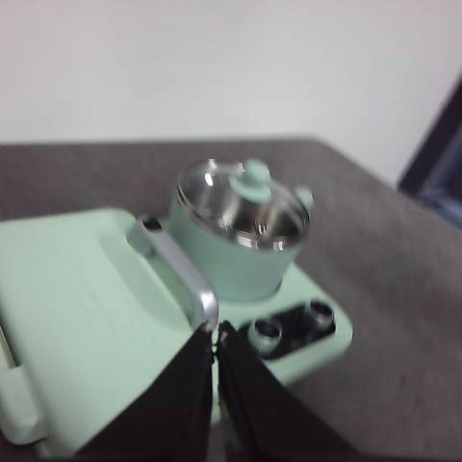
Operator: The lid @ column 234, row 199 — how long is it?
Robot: It's 15.6 centimeters long.
